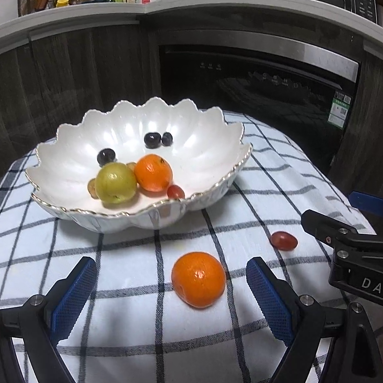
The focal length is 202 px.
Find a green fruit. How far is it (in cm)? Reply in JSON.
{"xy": [115, 182], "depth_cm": 20.5}
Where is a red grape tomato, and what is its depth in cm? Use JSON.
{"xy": [175, 192], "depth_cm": 22.5}
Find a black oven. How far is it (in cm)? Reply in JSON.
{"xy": [259, 88], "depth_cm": 42.8}
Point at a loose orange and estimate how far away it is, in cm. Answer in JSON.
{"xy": [198, 279], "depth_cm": 13.5}
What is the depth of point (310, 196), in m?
0.23
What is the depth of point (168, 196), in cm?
22.8
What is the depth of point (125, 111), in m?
0.34
